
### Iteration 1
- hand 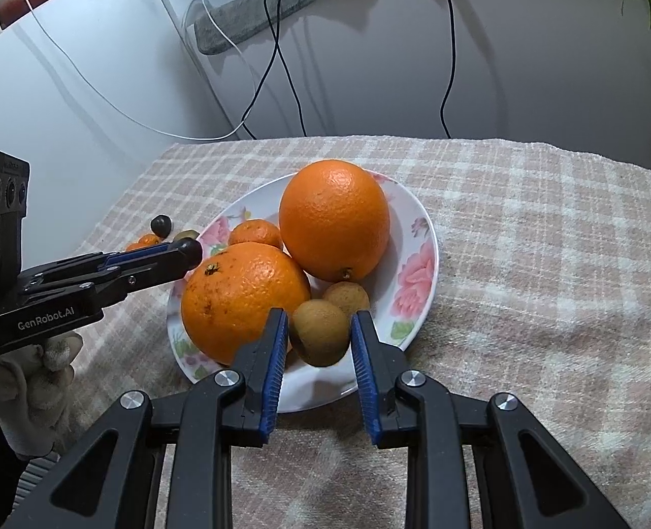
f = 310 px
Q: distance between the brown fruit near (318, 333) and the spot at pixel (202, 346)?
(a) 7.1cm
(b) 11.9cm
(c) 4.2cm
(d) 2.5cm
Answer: (a) 7.1cm

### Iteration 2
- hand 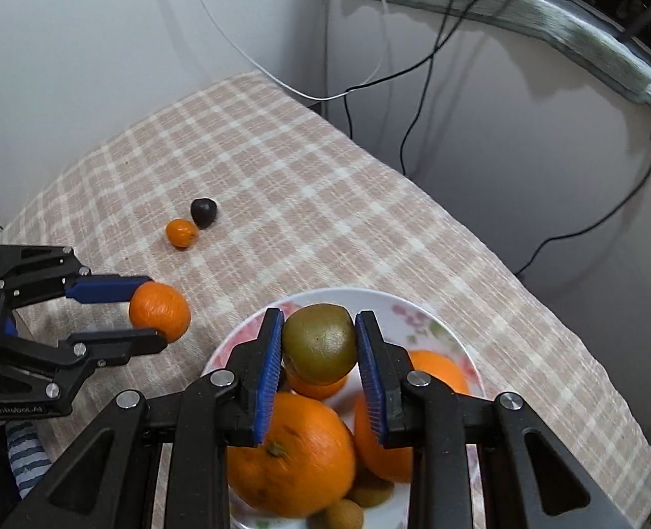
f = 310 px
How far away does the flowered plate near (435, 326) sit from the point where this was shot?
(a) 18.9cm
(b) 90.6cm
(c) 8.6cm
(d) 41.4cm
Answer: (a) 18.9cm

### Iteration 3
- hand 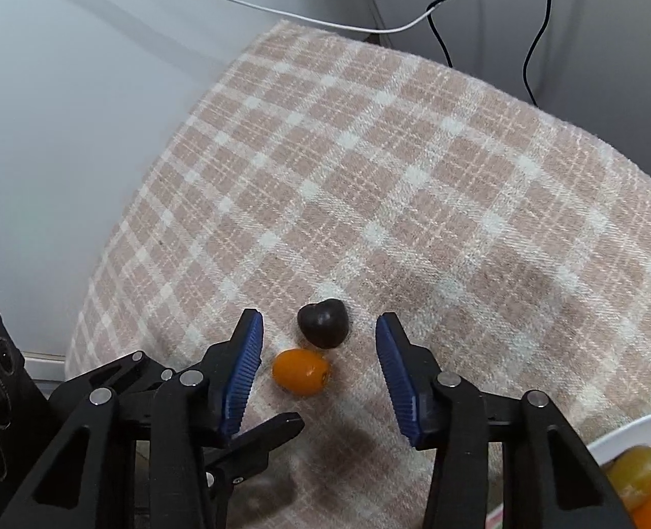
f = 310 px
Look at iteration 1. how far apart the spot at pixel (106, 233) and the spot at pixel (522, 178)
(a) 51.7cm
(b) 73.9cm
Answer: (a) 51.7cm
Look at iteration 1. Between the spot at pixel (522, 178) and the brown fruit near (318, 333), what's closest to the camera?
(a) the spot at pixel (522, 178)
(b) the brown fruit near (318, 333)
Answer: (b) the brown fruit near (318, 333)
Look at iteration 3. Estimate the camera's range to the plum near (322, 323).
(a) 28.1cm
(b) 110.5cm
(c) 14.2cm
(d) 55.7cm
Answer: (c) 14.2cm
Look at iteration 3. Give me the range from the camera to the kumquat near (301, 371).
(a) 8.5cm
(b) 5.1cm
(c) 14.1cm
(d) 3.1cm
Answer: (c) 14.1cm
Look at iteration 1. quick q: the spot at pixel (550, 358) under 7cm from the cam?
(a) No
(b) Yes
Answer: (a) No
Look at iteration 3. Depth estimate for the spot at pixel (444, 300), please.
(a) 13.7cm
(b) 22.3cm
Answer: (a) 13.7cm
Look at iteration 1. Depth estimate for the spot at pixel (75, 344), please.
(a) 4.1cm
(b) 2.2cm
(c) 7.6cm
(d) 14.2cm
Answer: (d) 14.2cm
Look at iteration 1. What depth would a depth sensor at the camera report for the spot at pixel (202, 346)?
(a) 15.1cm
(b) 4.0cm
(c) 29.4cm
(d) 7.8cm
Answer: (a) 15.1cm
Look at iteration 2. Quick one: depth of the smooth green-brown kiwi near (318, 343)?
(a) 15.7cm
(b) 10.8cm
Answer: (b) 10.8cm
